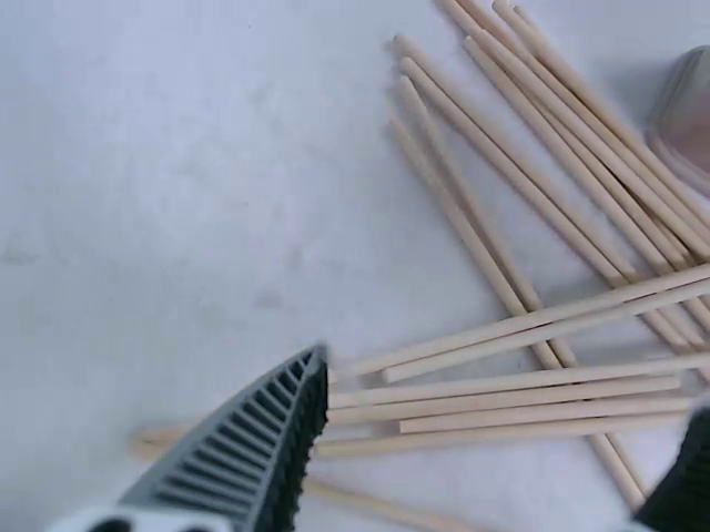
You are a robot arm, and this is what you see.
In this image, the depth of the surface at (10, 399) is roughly 16 centimeters.
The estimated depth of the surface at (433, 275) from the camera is 19 centimeters.
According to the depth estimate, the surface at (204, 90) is 19 centimeters from the camera.
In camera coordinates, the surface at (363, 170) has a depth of 20 centimeters.
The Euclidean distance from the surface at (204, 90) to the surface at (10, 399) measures 13 centimeters.
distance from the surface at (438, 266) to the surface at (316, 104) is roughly 8 centimeters
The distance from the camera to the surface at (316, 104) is 20 centimeters.
